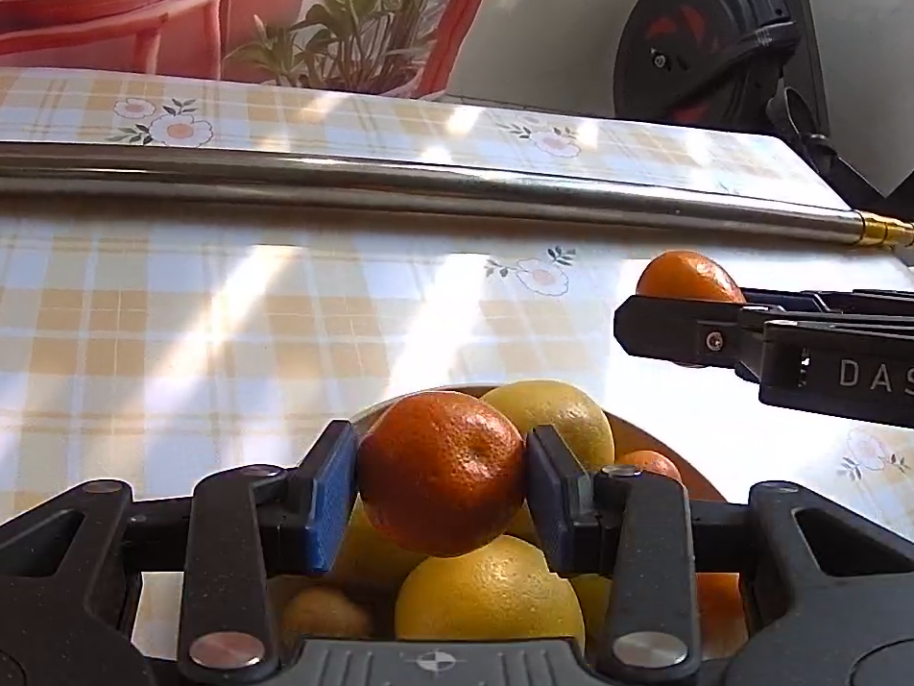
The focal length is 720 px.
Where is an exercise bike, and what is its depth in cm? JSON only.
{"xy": [720, 50], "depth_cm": 119.2}
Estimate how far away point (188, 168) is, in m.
0.34
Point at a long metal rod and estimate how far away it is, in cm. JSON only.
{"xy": [102, 171], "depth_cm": 32.3}
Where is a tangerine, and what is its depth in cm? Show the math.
Position in the image: (443, 461)
Opposite edges: (440, 391), (440, 555)
Span in the image = 555 - 391 = 164 px
True span ≈ 3.1 cm
Depth = focal length * true span / span in the image = 720 * 3.1 / 164 = 13.6 cm
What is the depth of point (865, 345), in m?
0.14
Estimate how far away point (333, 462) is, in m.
0.12
